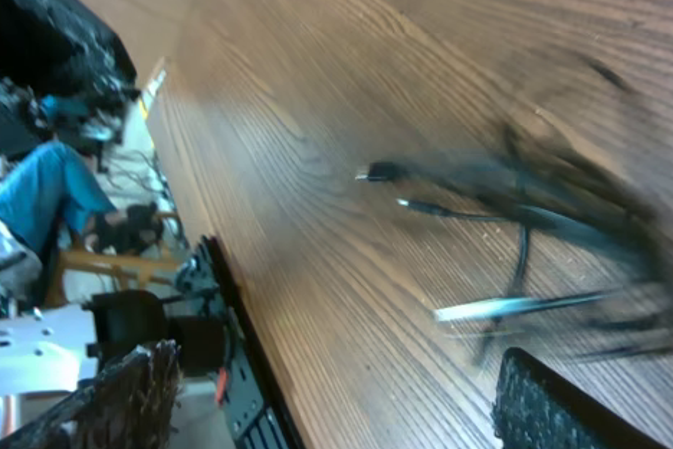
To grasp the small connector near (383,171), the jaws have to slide right.
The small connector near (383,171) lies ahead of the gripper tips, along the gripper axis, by 325 millimeters.
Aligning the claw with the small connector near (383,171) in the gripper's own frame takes 34 millimeters to the right and 84 millimeters down.
